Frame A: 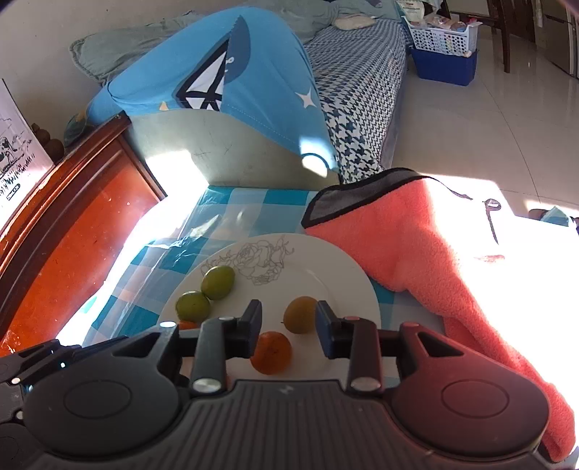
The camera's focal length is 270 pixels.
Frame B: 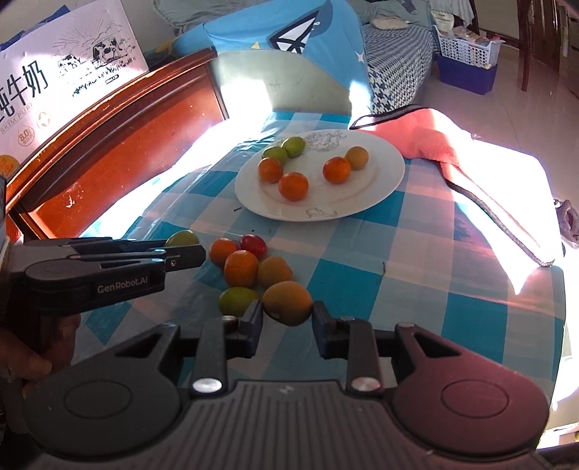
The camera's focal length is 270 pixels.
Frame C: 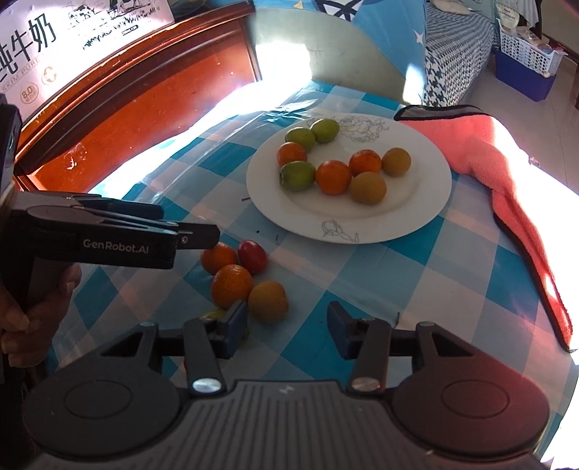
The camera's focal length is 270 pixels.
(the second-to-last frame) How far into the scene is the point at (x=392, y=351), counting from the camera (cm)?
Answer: 8.4 cm
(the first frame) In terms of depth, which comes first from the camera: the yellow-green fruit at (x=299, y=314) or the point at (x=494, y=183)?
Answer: the yellow-green fruit at (x=299, y=314)
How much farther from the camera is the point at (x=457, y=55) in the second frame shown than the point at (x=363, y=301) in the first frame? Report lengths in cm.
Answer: 90.2 cm
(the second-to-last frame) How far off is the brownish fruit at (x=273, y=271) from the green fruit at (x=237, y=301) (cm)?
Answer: 3.7 cm
